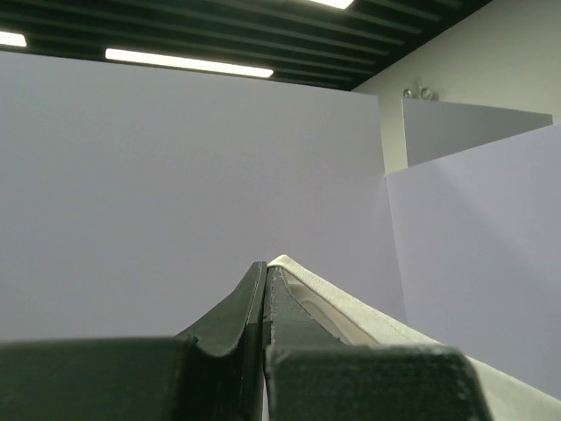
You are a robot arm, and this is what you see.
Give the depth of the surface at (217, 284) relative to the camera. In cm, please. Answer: approximately 82.2 cm
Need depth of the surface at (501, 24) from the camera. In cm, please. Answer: approximately 308.5 cm
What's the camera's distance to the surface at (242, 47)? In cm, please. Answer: approximately 328.6 cm
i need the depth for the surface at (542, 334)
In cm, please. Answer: approximately 80.1 cm
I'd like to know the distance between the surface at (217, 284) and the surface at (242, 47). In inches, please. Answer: approximately 119.9 in
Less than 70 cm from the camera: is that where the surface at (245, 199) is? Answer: no
